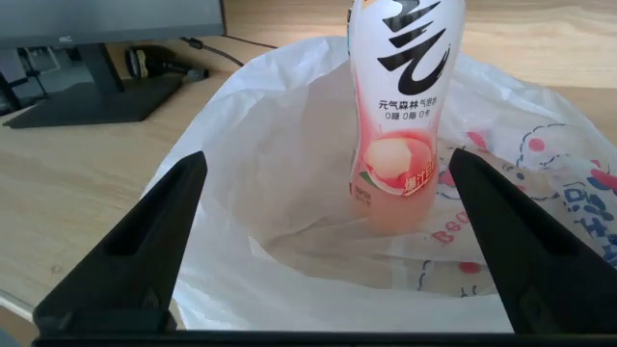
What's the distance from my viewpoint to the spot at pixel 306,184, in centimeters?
28.9 cm.
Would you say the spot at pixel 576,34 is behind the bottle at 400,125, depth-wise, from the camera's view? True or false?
True.
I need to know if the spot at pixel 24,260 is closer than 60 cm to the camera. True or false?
True.
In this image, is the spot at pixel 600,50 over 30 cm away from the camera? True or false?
True.
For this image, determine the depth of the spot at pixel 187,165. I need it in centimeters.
10.8 cm.
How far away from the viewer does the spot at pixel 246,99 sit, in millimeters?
211 mm.
